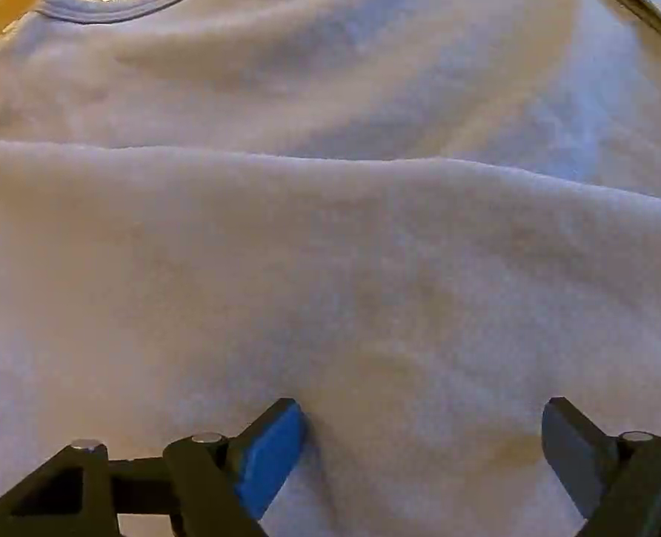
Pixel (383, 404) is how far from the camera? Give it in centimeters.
Approximately 14.2 centimeters.
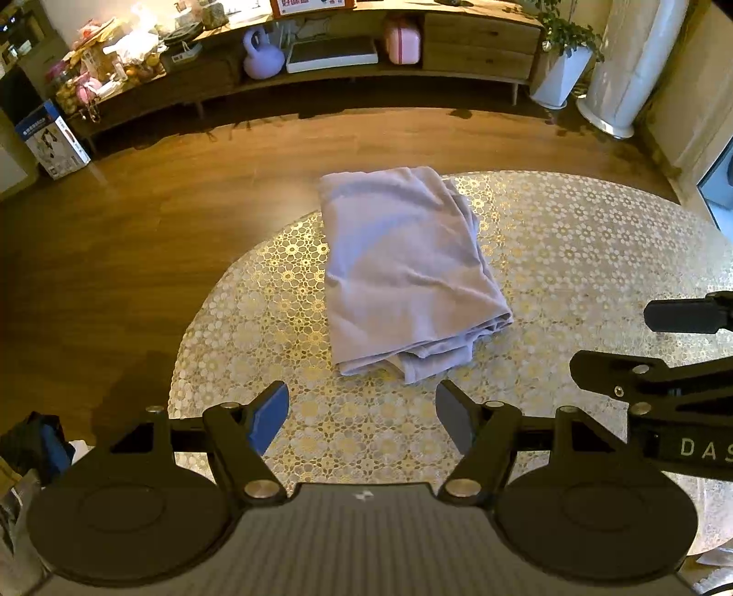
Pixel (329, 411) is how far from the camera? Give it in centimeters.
Approximately 40.0 centimeters.
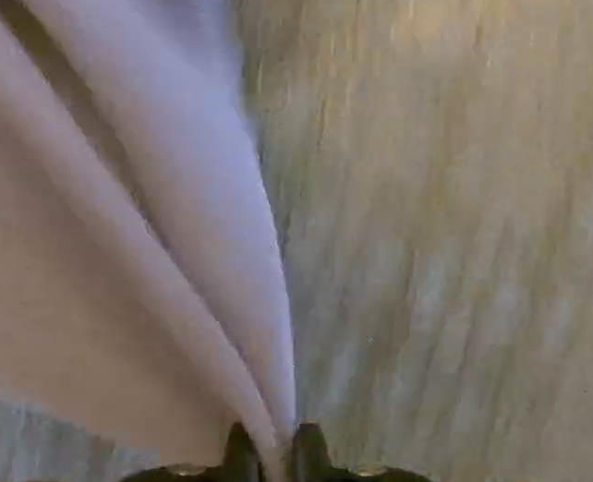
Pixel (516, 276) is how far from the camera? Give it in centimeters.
Approximately 20.2 centimeters.
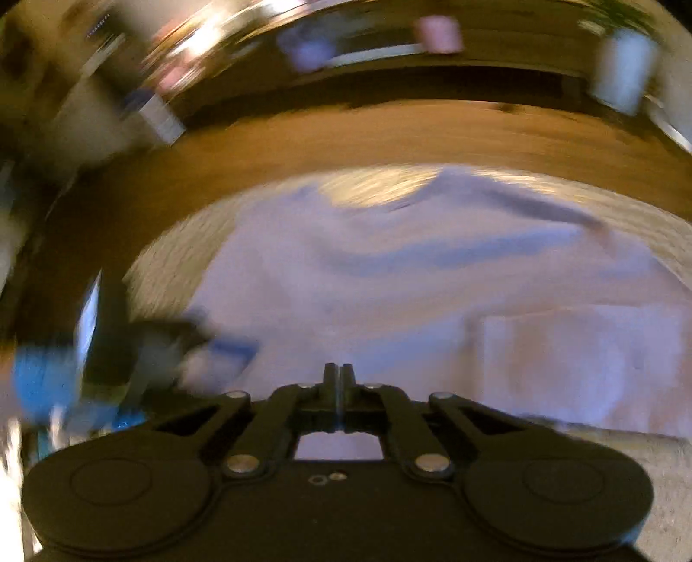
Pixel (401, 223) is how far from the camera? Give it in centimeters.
Approximately 32.8 centimeters.
